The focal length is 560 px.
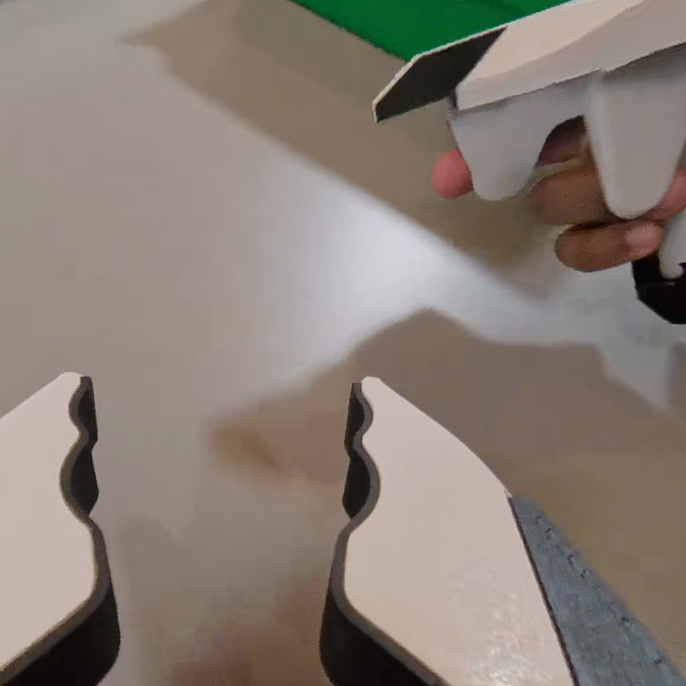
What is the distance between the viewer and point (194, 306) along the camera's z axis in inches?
9.24

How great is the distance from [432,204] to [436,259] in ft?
0.137

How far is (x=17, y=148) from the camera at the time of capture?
0.265 meters

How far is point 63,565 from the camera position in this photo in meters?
0.068

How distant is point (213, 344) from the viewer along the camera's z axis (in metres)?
0.225

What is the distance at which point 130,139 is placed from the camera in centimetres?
29.2

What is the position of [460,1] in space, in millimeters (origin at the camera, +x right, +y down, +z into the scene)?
(62, -195, 377)

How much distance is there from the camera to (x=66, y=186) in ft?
0.844

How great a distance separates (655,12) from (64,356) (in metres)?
0.200

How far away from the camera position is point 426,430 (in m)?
0.110

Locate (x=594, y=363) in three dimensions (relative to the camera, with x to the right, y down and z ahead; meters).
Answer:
(0.109, 0.012, 0.281)

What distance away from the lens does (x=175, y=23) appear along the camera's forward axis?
0.375 metres

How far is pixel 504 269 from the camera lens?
306 millimetres

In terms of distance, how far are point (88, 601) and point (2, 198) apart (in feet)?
0.786

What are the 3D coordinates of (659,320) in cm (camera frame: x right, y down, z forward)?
(14.8, -0.7, 31.3)
